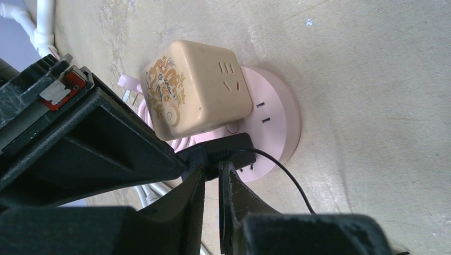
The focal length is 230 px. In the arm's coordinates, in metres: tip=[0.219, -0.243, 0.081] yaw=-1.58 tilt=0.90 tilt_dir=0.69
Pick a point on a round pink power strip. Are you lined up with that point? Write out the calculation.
Round pink power strip: pixel (271, 124)
Where the gripper would land if lowered straight down: (240, 156)
Error right in the image ≈ 0.013 m
Error up in the image ≈ 0.023 m
Image right, in the arm's axes = (cos(yaw), sin(yaw)) = (cos(-1.58), sin(-1.58)) = (-0.009, -1.000)
Image up, in the arm's axes = (-sin(yaw), cos(yaw)) = (1.000, -0.009)
Move = error right × image right + error up × image up = 0.013 × (-0.009, -1.000) + 0.023 × (1.000, -0.009) = (0.023, -0.013) m
Goal = tip + move = (0.219, -0.243) + (0.023, -0.013) = (0.242, -0.256) m
Length of the move = √(0.023² + (-0.013)²) = 0.026 m
Lined up (within 0.02 m)? 0.026 ≥ 0.02, so no
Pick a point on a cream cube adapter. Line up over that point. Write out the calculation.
Cream cube adapter: pixel (194, 87)
Where the gripper would land if lowered straight down: (240, 156)
Error right in the image ≈ -0.009 m
Error up in the image ≈ 0.050 m
Image right, in the arm's axes = (cos(yaw), sin(yaw)) = (cos(-1.58), sin(-1.58)) = (-0.009, -1.000)
Image up, in the arm's axes = (-sin(yaw), cos(yaw)) = (1.000, -0.009)
Move = error right × image right + error up × image up = -0.009 × (-0.009, -1.000) + 0.050 × (1.000, -0.009) = (0.050, 0.009) m
Goal = tip + move = (0.219, -0.243) + (0.050, 0.009) = (0.269, -0.234) m
Length of the move = √(0.050² + 0.009²) = 0.051 m
Lined up before the move (within 0.02 m)? 0.051 ≥ 0.02, so no
